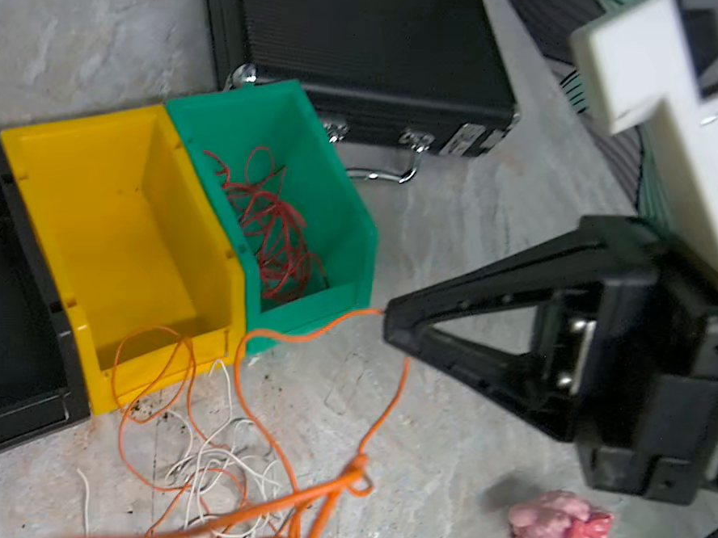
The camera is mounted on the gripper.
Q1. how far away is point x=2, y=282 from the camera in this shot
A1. About 35.3 centimetres.

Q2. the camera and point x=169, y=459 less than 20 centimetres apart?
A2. No.

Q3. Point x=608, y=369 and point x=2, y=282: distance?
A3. About 37.0 centimetres.

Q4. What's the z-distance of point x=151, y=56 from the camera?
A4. About 52.1 centimetres.

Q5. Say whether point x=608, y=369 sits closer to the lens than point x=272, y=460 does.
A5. Yes.

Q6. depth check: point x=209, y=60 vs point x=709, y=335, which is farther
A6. Point x=209, y=60.

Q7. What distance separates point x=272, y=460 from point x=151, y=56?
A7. About 37.2 centimetres.

